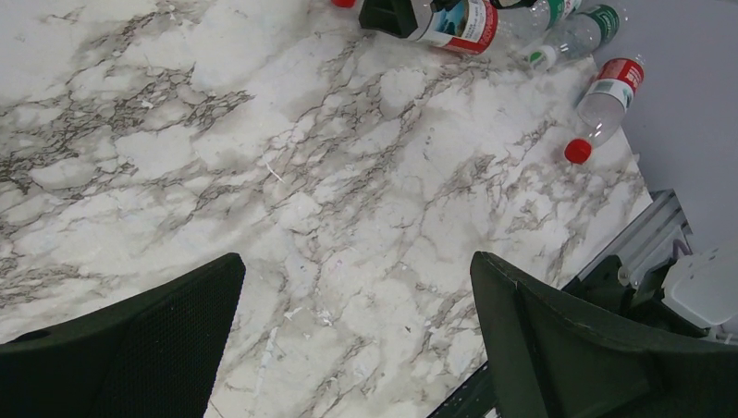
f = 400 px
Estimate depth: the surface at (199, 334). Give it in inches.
4.4 in
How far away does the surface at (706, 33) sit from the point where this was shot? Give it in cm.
55.4 cm
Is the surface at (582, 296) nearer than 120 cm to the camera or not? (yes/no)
yes
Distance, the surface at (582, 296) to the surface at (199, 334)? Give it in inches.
22.0 in
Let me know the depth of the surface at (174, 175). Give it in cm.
34.7 cm
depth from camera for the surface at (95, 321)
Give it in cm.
8.4 cm
